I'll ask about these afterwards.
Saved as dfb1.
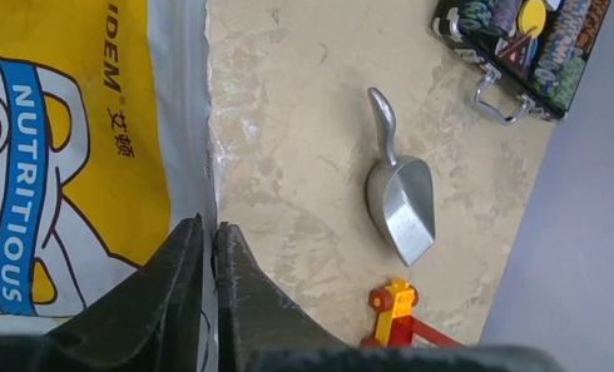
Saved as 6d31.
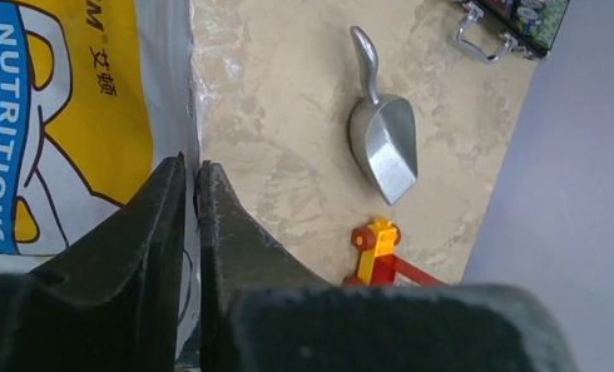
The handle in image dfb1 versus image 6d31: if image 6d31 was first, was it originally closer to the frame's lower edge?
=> no
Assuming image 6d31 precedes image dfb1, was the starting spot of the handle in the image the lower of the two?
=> no
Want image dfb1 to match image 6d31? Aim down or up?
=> down
